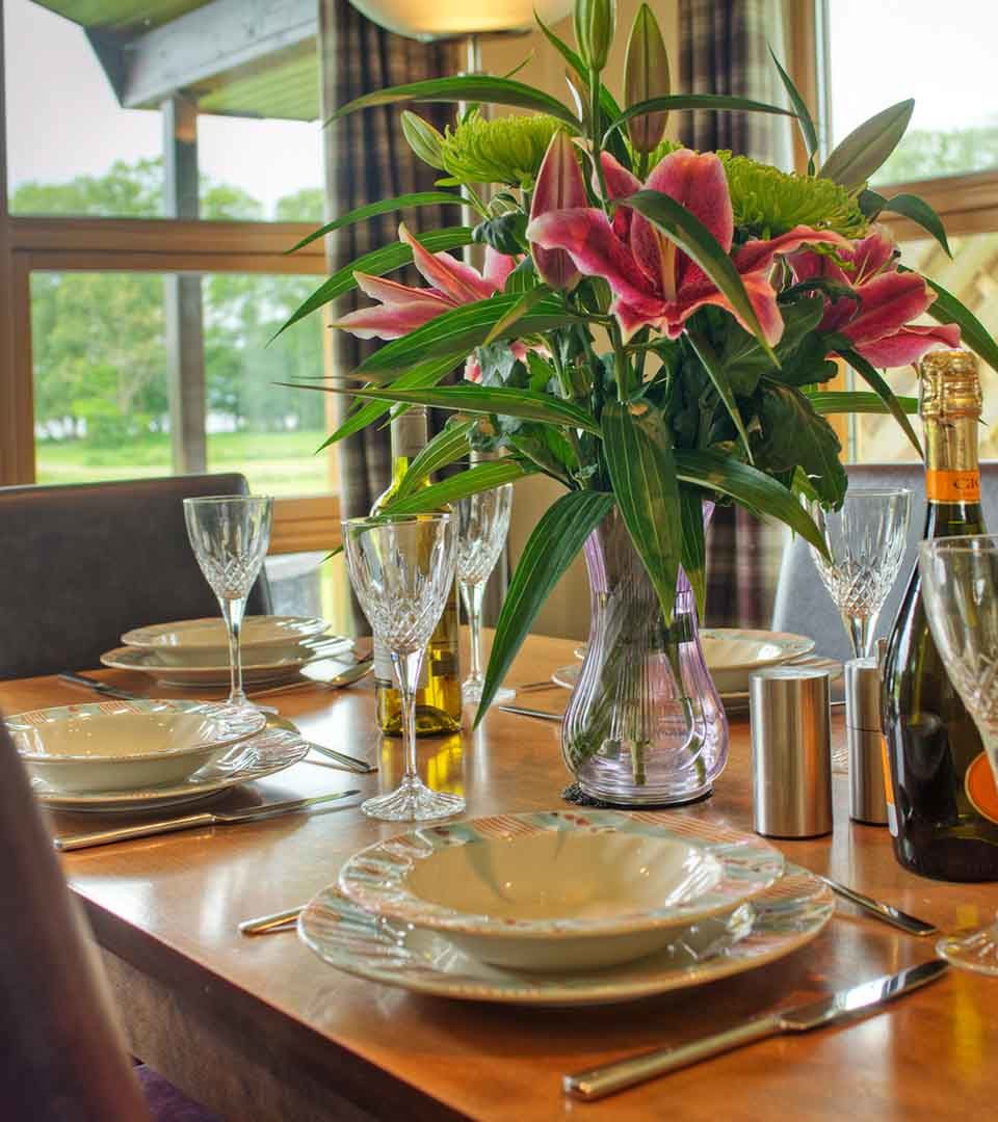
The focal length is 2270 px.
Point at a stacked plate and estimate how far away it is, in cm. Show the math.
Location: (563, 909)
Opposite edges: (298, 923), (829, 900)
Apparent size = sqrt((829 - 298)^2 + (923 - 900)^2) = 531 px
Physical size: about 27.9 cm
Distance = focal length * physical size / apparent size = 2270 * 27.9 / 531 = 119.3 cm
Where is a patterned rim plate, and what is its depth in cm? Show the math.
Location: (604, 986)
Opposite edges: (308, 945), (819, 933)
Apparent size = sqrt((819 - 308)^2 + (945 - 933)^2) = 511 px
Physical size: about 26.1 cm
Distance = focal length * physical size / apparent size = 2270 * 26.1 / 511 = 115.9 cm
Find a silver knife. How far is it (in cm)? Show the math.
Location: (750, 1033)
Opposite edges: (565, 1090), (945, 968)
Apparent size = sqrt((945 - 565)^2 + (1090 - 968)^2) = 399 px
Physical size: about 19.2 cm
Distance = focal length * physical size / apparent size = 2270 * 19.2 / 399 = 109.2 cm
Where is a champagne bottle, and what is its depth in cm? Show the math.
Location: (918, 674)
Opposite edges: (937, 877), (945, 351)
Apparent size = sqrt((945 - 937)^2 + (877 - 351)^2) = 526 px
Physical size: about 30.9 cm
Distance = focal length * physical size / apparent size = 2270 * 30.9 / 526 = 133.4 cm
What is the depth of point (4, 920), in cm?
94.1
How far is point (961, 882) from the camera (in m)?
1.319
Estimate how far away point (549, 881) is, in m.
1.262
